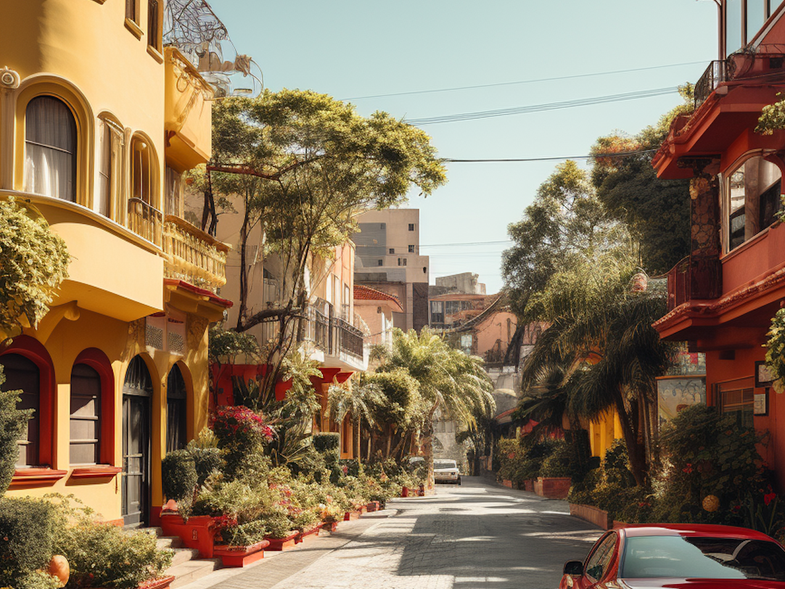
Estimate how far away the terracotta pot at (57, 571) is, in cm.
987.5
